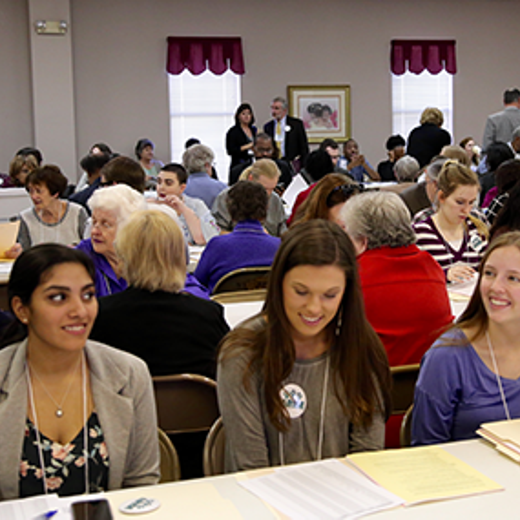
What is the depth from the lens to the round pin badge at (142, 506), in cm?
165.1
